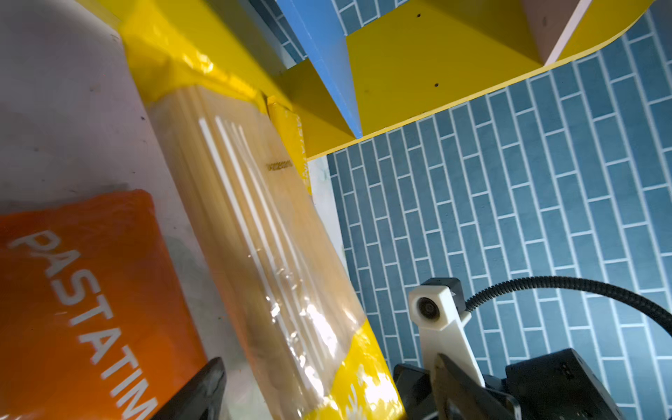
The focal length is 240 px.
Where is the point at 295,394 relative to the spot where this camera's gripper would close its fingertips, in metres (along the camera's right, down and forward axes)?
(-0.013, 0.016, 0.009)

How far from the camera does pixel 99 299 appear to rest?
0.420ft

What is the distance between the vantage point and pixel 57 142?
157mm

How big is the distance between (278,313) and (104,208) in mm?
144

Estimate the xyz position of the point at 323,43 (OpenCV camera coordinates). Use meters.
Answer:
(-0.005, -0.209, 0.283)

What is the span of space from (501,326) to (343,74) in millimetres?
634

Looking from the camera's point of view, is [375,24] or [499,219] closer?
[375,24]

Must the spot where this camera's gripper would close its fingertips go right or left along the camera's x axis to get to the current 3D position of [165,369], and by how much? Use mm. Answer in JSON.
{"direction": "left", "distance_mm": 101}

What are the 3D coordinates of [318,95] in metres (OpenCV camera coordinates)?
(-0.017, -0.242, 0.454)

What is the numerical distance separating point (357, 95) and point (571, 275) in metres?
0.591

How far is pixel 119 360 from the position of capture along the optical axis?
5.07 inches

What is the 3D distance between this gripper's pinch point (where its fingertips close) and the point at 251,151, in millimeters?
95

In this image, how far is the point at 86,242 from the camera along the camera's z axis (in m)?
0.133

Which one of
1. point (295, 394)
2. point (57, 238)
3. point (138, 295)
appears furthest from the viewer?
point (138, 295)

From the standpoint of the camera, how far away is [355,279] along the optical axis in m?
0.717

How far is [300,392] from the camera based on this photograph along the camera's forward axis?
0.336 ft

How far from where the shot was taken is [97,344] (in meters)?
0.123

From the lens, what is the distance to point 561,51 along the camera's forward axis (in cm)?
29.9

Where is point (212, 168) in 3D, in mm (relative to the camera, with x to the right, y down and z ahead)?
(-47, -23, 96)

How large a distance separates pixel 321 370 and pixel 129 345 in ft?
0.373

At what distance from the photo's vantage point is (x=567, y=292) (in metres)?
0.524

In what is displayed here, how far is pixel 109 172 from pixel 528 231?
2.427 feet

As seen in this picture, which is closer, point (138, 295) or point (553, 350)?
point (138, 295)

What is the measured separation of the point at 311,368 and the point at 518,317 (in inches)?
26.13

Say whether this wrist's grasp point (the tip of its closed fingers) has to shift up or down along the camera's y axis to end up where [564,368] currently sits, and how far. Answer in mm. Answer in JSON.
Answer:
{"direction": "down", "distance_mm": 58}

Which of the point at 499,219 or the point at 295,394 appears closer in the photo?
the point at 295,394

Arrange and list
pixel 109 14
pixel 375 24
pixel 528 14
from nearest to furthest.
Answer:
pixel 109 14 → pixel 528 14 → pixel 375 24
